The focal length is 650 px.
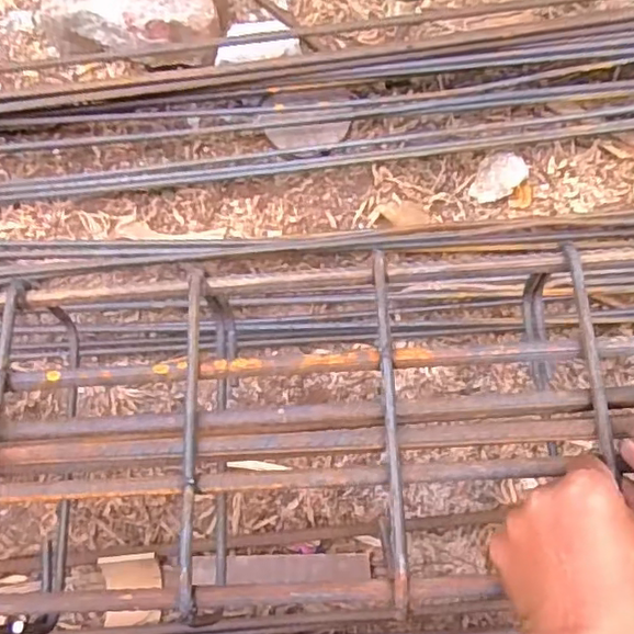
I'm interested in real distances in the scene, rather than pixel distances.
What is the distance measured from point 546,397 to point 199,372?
8.90 inches

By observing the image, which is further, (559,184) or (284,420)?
(559,184)

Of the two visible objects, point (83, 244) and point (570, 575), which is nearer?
point (570, 575)

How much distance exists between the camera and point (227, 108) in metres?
0.802

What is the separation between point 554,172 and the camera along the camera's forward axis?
72.5 centimetres

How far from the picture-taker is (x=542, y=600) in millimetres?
317

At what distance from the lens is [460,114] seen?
764 mm

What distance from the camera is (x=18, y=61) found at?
0.839 meters

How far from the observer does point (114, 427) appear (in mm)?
429

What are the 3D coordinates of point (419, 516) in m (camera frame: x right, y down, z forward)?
(0.103, 0.201, 0.635)

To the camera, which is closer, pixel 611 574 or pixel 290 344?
pixel 611 574

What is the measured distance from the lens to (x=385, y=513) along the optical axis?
0.636 metres

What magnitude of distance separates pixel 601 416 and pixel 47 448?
35.6 cm

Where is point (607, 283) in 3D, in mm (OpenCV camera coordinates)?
(293, -33, 654)

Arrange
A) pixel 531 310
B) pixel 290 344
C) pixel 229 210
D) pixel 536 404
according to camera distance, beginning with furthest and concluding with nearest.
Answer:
1. pixel 229 210
2. pixel 290 344
3. pixel 531 310
4. pixel 536 404

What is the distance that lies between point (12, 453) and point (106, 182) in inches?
16.87

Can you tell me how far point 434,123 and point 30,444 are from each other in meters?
0.559

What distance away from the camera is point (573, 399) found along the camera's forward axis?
0.405 metres

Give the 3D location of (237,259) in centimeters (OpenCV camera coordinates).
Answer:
(-8.9, -6.3, 73.6)

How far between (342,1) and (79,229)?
0.433 m

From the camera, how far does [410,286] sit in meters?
0.662

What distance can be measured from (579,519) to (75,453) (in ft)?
1.017

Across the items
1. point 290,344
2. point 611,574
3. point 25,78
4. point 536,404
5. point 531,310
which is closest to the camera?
point 611,574
